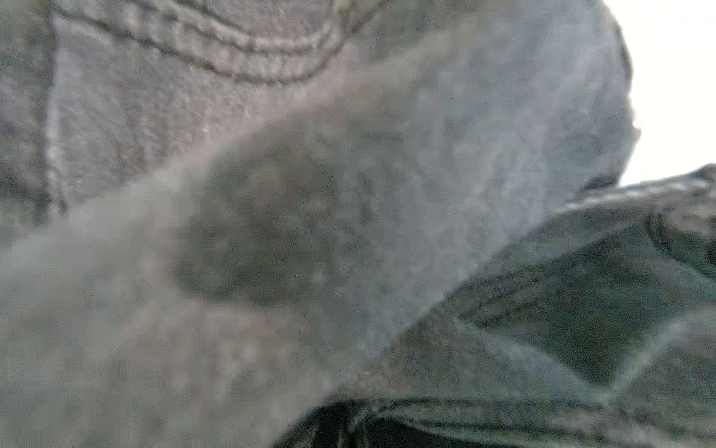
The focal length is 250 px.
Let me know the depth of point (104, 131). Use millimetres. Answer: 72 millimetres.
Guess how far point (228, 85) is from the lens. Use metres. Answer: 0.072 metres.
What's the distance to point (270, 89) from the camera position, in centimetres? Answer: 7.5 centimetres.
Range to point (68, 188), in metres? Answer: 0.076 metres.
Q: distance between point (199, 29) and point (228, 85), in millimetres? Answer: 13 millimetres.
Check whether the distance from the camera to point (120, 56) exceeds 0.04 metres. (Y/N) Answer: Y.
